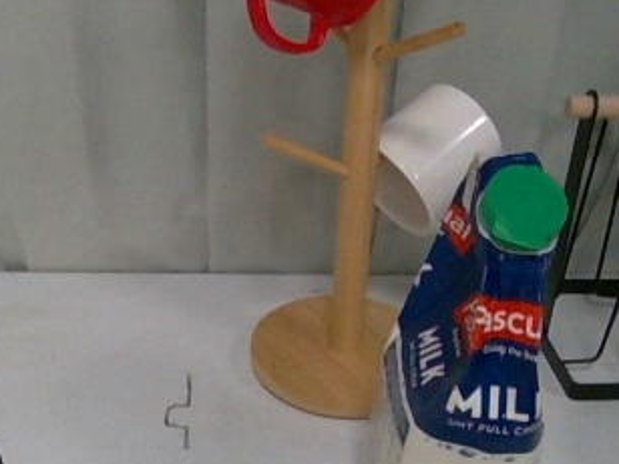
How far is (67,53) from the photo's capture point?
0.507 metres

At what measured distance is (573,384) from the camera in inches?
20.38

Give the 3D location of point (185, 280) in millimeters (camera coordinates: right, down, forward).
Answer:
(-98, 38, 628)

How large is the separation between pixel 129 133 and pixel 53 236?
111mm

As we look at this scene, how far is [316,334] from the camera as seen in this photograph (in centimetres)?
54.0

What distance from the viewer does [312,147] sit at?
22.05 inches

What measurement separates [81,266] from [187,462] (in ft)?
0.747

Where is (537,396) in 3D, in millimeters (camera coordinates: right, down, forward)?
(86, 62, 307)

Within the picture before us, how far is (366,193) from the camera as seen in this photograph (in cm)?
46.9

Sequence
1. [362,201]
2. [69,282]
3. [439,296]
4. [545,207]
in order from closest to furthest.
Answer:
[545,207]
[439,296]
[362,201]
[69,282]

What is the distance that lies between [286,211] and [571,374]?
0.225 metres

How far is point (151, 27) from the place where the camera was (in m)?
0.509

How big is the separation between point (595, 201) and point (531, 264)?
320 millimetres

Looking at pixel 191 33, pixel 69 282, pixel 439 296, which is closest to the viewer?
pixel 439 296

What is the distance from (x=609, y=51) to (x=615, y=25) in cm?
1.8

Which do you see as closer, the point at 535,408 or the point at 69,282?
the point at 535,408

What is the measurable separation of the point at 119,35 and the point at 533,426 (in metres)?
0.348

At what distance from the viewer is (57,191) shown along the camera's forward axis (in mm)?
567

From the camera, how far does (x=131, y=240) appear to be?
601mm

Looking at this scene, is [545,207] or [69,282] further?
[69,282]

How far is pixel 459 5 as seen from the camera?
0.517 m

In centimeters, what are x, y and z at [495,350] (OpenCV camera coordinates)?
(6.9, 4.4, 30.4)
